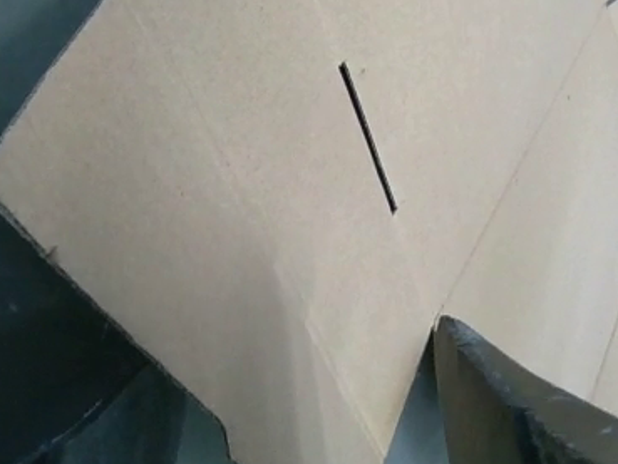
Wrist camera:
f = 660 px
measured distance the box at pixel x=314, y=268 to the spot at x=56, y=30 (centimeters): 8.7
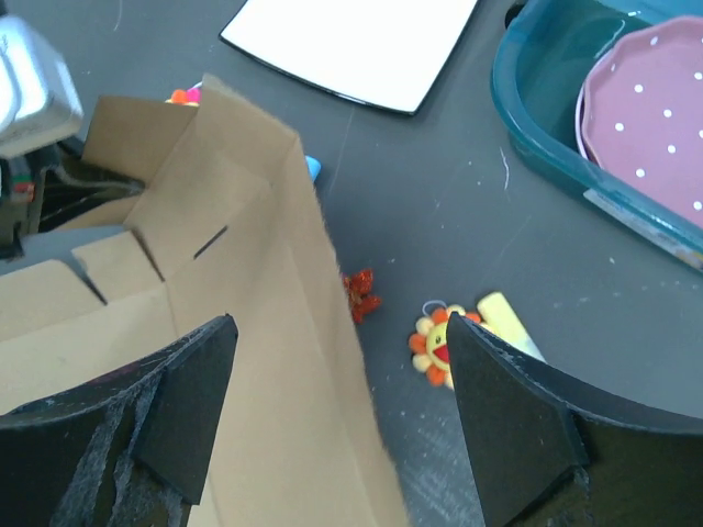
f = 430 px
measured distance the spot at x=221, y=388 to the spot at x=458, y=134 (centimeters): 34.2
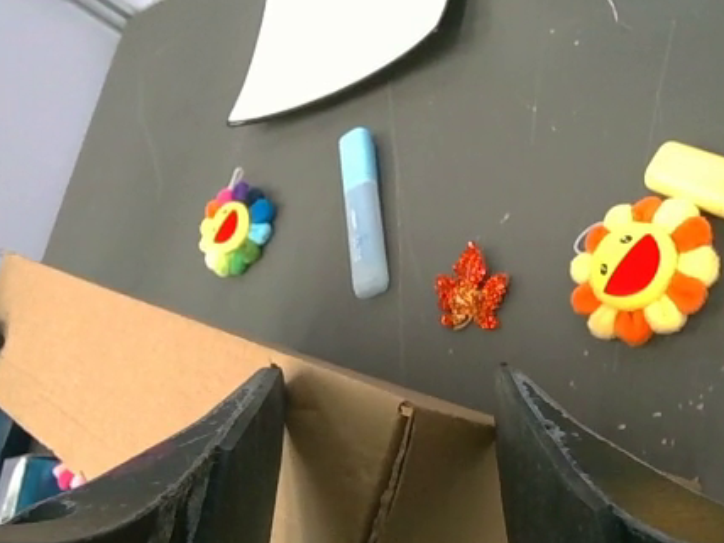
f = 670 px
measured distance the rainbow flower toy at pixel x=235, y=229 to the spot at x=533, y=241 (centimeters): 24.4
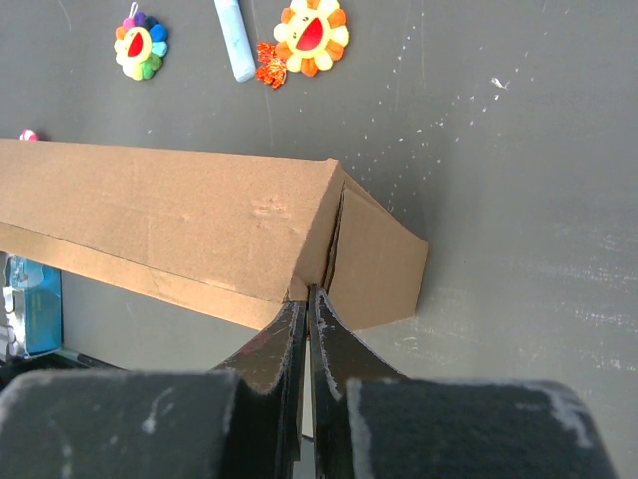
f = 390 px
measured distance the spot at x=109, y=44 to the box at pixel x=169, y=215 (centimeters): 45.4
